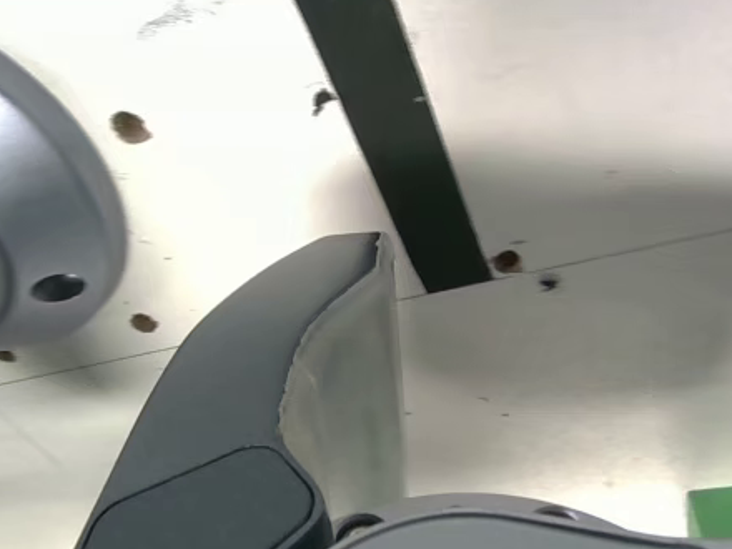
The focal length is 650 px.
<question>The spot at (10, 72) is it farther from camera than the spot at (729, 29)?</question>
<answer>Yes</answer>
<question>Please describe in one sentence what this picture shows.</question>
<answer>The picture shows a dark grey gripper finger with a pale inner pad above a light surface marked with holes and a black strip, with a rounded grey metallic part at the left and part of a green object at the lower right.</answer>
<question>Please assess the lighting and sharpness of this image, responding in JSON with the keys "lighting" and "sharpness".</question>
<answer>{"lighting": "bright, with glare on parts of the pale surface", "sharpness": "somewhat soft"}</answer>
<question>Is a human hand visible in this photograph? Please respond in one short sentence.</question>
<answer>No, there is no human hand visible in the photograph.</answer>
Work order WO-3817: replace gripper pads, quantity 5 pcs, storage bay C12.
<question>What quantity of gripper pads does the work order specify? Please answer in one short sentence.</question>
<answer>The work order specifies 5 pcs.</answer>
